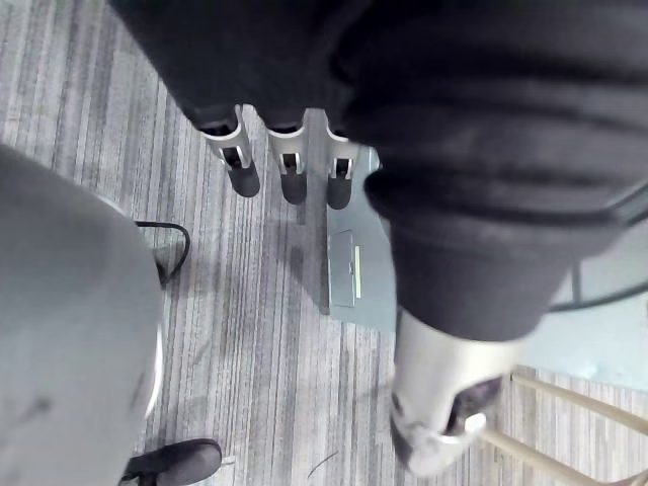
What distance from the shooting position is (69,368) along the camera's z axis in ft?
0.449

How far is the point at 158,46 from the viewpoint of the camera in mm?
61

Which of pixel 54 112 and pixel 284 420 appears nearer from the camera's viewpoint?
pixel 54 112

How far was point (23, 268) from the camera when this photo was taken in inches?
4.89

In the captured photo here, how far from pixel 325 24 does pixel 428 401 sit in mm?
82

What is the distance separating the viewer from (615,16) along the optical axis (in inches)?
1.72

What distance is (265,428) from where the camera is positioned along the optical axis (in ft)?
1.986

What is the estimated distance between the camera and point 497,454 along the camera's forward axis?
886 mm

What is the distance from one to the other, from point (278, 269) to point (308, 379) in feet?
0.792

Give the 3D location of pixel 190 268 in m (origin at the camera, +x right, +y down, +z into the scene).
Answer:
(-0.259, 0.033, 0.559)

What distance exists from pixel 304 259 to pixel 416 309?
0.595 m

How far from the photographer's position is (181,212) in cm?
55.6

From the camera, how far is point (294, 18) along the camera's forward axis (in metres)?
0.049

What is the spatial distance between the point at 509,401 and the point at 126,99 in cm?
120.6

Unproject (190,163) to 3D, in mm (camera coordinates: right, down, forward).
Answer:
(-263, -162, 567)

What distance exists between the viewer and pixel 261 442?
1.970ft

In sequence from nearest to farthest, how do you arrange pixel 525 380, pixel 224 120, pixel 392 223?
pixel 392 223 < pixel 224 120 < pixel 525 380

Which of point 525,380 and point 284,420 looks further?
point 525,380

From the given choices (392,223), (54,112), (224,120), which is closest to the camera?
(392,223)

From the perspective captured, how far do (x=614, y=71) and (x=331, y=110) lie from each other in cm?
4.9

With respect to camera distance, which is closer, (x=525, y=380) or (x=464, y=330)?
(x=464, y=330)

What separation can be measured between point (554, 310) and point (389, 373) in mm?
536

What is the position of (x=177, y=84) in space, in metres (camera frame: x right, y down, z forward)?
(-0.038, -0.040, 0.075)
